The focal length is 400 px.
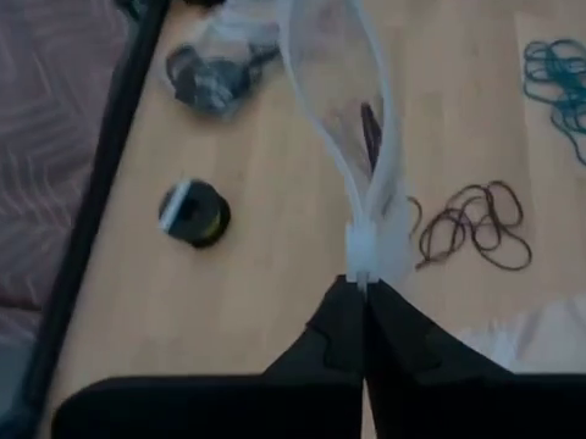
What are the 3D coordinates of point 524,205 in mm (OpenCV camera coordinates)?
(228, -14, 369)

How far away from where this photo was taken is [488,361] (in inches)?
2.35

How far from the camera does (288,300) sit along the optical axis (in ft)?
1.286

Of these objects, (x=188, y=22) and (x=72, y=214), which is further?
(x=72, y=214)

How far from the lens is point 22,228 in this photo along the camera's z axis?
3.496 feet

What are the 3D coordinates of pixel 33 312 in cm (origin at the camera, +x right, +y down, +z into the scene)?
(-66.8, 24.2, 107.2)

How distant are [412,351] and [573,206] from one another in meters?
0.387

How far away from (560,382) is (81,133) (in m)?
1.426

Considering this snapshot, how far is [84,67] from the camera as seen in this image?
4.220 feet

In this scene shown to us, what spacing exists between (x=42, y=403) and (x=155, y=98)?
1.212ft

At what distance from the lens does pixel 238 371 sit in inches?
14.90

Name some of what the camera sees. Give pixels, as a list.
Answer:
- black rubber band [370, 127]

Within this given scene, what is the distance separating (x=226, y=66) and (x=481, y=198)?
0.327 m

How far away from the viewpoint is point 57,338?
1.412 feet

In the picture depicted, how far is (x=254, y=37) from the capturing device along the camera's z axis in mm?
505

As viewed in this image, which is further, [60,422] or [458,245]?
[458,245]

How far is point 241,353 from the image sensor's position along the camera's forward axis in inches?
15.14

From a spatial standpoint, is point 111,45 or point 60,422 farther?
point 111,45
